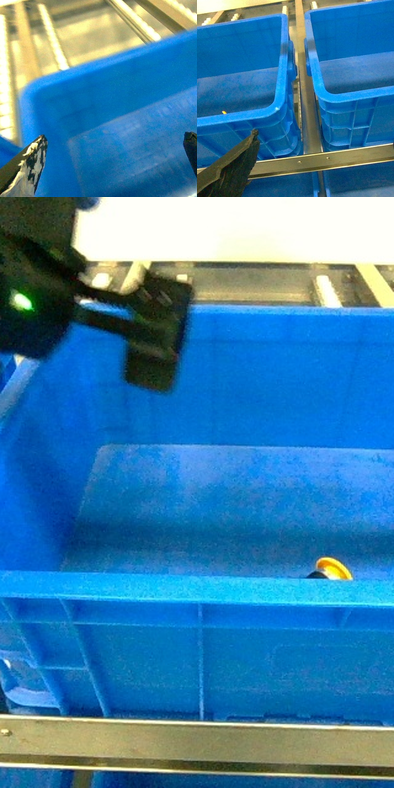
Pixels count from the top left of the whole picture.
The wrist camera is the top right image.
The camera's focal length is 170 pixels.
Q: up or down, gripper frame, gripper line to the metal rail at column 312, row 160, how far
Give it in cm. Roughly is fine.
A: down by 20
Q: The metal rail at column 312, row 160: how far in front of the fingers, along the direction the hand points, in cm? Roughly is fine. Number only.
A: 15
